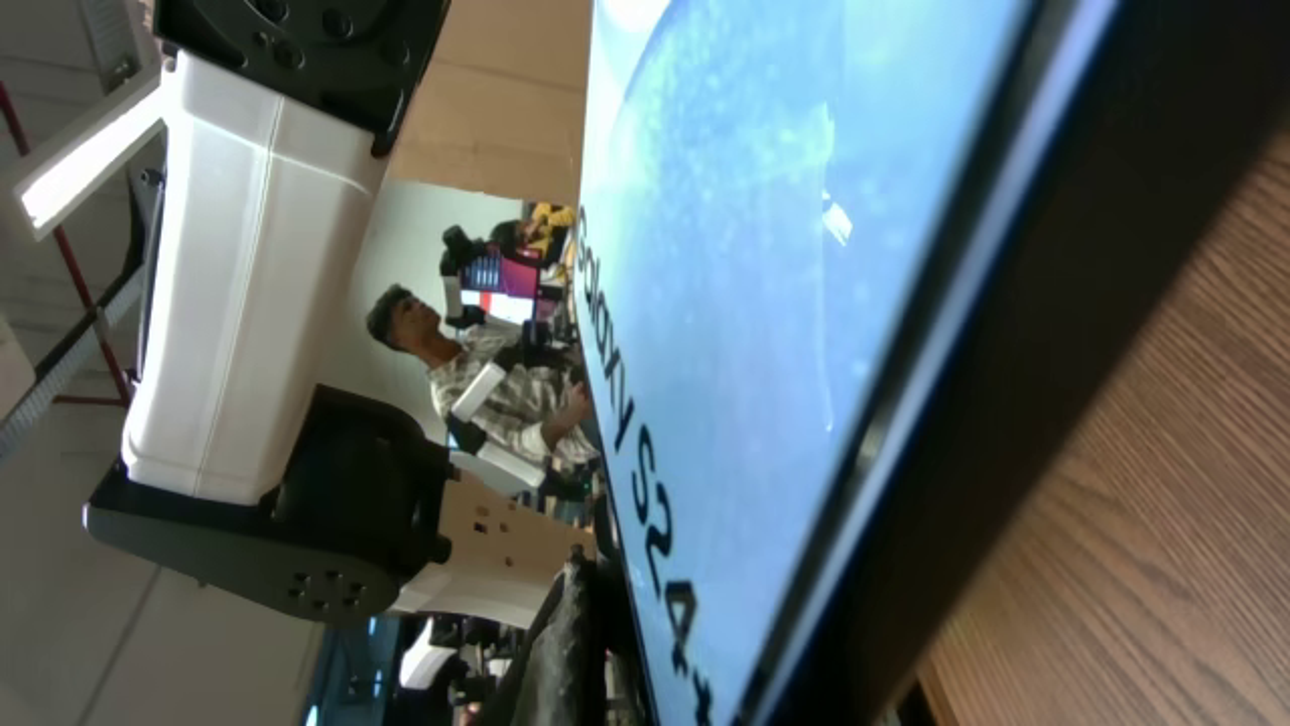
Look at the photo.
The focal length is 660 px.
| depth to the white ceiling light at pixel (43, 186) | 2247 millimetres |
